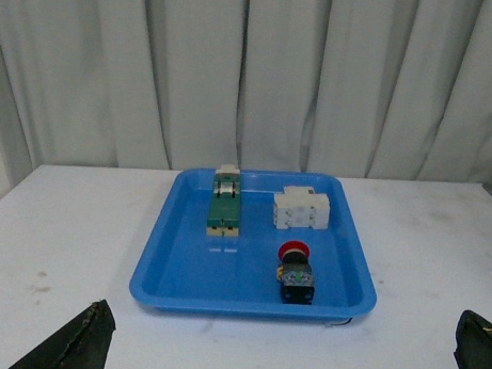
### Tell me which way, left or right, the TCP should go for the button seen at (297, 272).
Right!

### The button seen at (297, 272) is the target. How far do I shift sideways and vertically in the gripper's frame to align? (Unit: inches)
You'd move 2.2 in to the right and 8.6 in down.

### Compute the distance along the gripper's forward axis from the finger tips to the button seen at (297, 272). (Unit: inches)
About 11.8 in along the axis.

